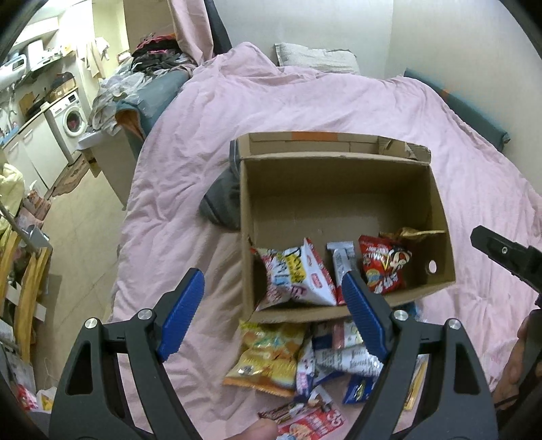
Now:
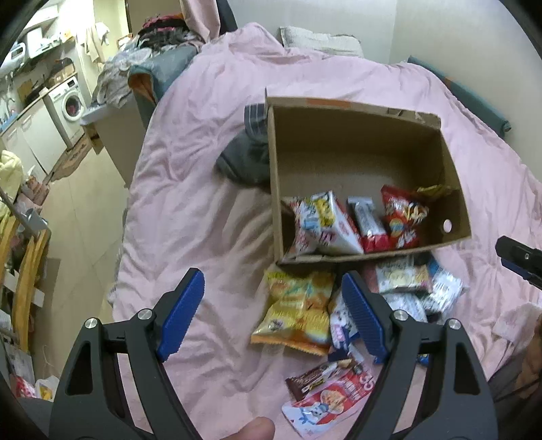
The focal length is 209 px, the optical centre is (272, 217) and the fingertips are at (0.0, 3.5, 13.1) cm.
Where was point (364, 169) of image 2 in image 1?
[346, 210]
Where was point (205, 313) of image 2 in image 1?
[188, 352]
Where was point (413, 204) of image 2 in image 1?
[393, 251]
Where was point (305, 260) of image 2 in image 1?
[269, 321]
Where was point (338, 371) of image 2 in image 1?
[306, 409]
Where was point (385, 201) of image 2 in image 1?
[362, 250]
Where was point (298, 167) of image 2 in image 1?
[277, 213]
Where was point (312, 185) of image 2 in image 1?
[291, 231]
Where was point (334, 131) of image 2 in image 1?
[312, 177]
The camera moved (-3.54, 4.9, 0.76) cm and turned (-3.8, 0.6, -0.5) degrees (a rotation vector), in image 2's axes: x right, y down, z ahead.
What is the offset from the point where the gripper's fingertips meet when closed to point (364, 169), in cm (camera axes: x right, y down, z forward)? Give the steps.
Same point in image 1: (346, 210)
Lens distortion: too large to triangulate
Depth by eye ~ 31.6 cm
Right of the camera ~ 15.3 cm
Down from the camera ~ -8.0 cm
From the fingertips = (right, down, depth) - fingertips = (15.3, -8.0, 31.6) - (0.0, 3.5, 13.1) = (15.3, -11.5, 18.5) cm
Between the fingers? no
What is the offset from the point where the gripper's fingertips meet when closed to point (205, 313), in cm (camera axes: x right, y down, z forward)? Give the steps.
Same point in image 1: (188, 352)
Lens distortion: too large to triangulate
Depth by eye ~ 21.7 cm
Right of the camera ~ -7.8 cm
Down from the camera ~ 11.2 cm
From the fingertips = (right, down, depth) - fingertips = (-7.8, 11.2, 21.7) - (0.0, 3.5, 13.1) = (-7.8, 7.7, 8.6) cm
Between the fingers? no
